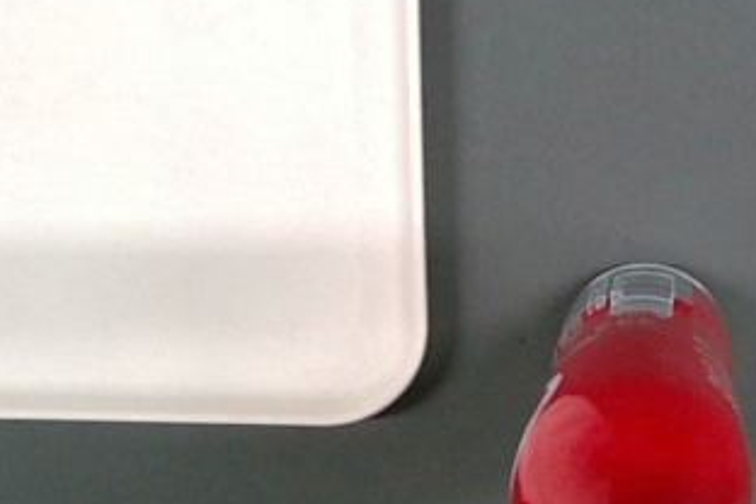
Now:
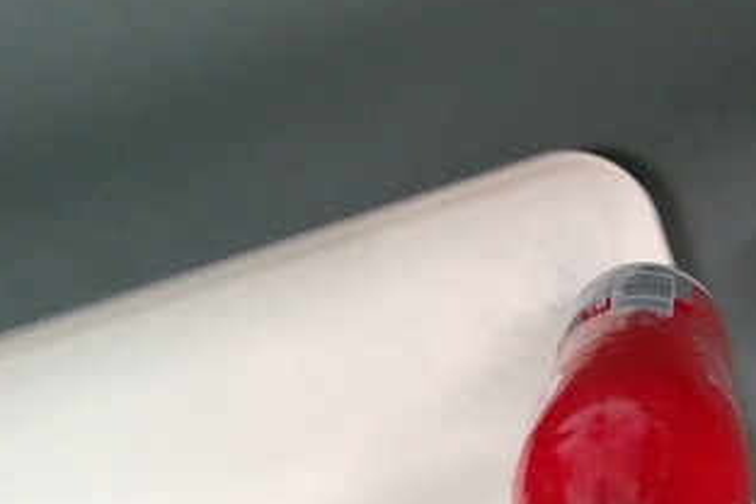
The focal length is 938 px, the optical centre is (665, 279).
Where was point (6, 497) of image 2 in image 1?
out of view
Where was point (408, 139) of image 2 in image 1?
out of view
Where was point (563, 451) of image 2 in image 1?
moved
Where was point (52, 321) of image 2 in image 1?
out of view
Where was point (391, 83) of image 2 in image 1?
out of view
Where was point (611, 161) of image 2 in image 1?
out of view
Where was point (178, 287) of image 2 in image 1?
out of view
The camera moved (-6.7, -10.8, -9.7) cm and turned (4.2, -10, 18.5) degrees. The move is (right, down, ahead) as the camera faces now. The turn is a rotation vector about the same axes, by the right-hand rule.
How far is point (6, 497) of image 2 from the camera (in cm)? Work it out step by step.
Same point in image 1: out of view, so can't triangulate
Depth ≈ 41.5 cm
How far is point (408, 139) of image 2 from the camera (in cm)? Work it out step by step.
Same point in image 1: out of view, so can't triangulate
Depth ≈ 37.8 cm
